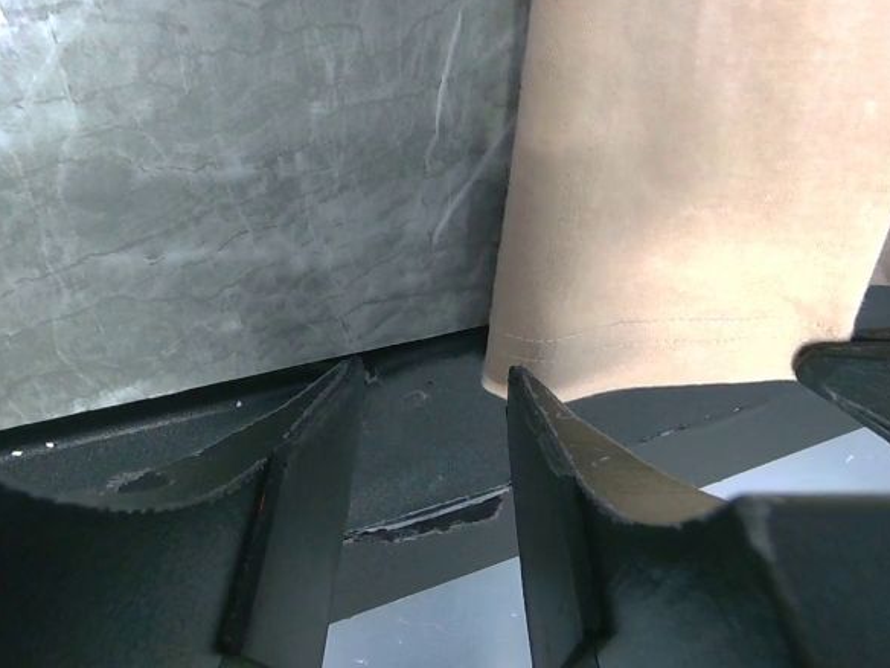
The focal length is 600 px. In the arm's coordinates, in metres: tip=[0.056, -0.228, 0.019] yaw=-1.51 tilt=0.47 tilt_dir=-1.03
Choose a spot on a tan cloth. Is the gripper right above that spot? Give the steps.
Tan cloth: at (726, 92)
Where the gripper would land: (416, 345)
Gap right in the picture ≈ 0.071 m
Gap up in the picture ≈ 0.062 m
Picture right, in the arm's axes = (cos(yaw), sin(yaw)) = (cos(-1.51), sin(-1.51)) = (0.061, -0.998)
Picture up, in the arm's axes = (-sin(yaw), cos(yaw)) = (0.998, 0.061)
Move = gap right × picture right + gap up × picture up = 0.071 × (0.061, -0.998) + 0.062 × (0.998, 0.061) = (0.066, -0.067) m
Goal = tip + move = (0.056, -0.228) + (0.066, -0.067) = (0.122, -0.295) m
Distance to move = √(0.066² + (-0.067)²) = 0.094 m
Lined up (within 0.02 m)? 0.094 ≥ 0.02, so no
